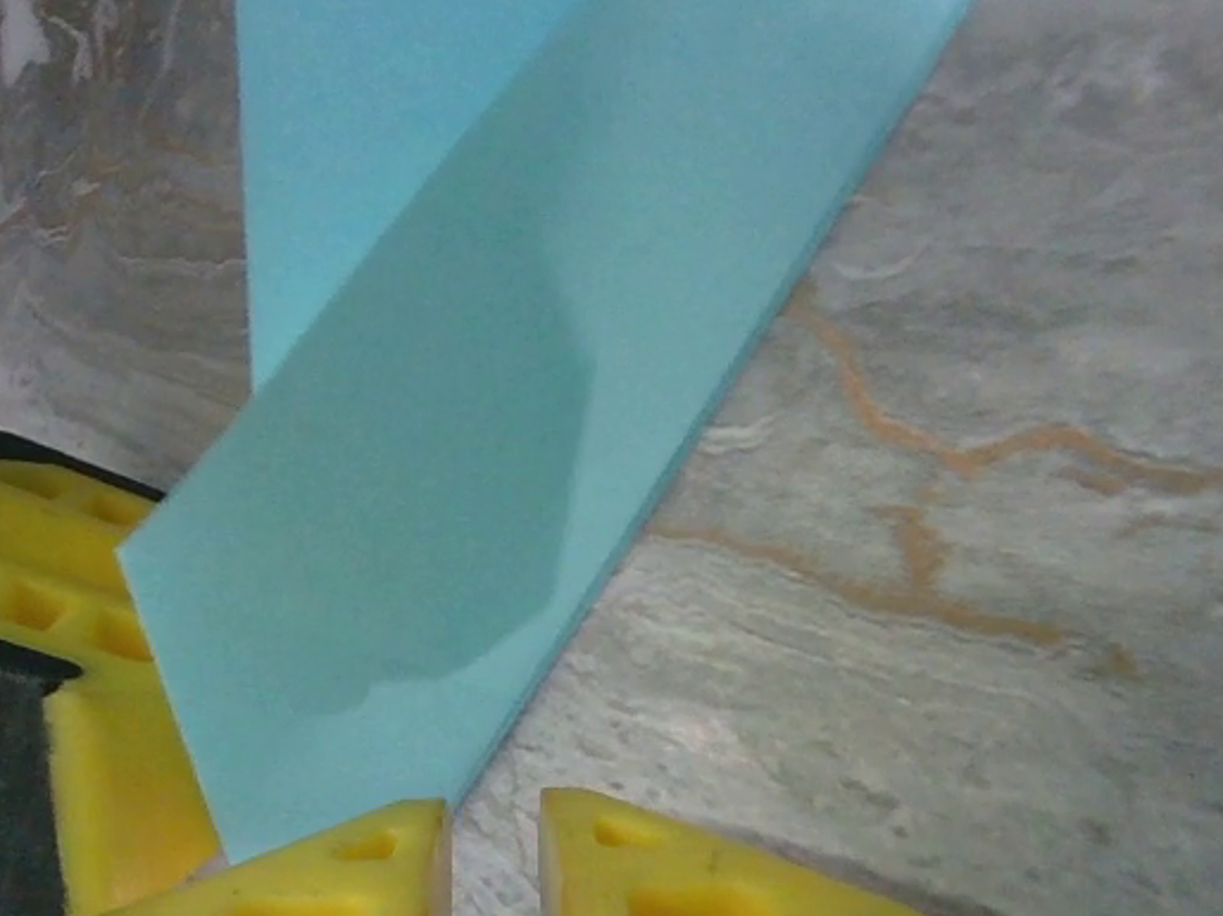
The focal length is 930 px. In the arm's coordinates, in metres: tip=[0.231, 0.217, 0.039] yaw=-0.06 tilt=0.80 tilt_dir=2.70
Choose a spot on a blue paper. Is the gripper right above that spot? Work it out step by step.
Blue paper: at (365, 581)
Where the gripper would land: (639, 755)
Error right in the picture: about -0.039 m
Error up in the picture: about 0.017 m
Picture right, in the arm's axes = (cos(yaw), sin(yaw)) = (cos(-0.06), sin(-0.06)) = (0.998, -0.060)
Picture up, in the arm's axes = (-sin(yaw), cos(yaw)) = (0.060, 0.998)
Move = error right * picture right + error up * picture up = -0.039 * (0.998, -0.060) + 0.017 * (0.060, 0.998) = (-0.038, 0.019) m
New position = tip + move = (0.231, 0.217) + (-0.038, 0.019) = (0.193, 0.236) m
Distance to move = sqrt((-0.038)^2 + 0.019^2) = 0.042 m
Lined up (within 0.02 m)? 0.042 >= 0.02, so no
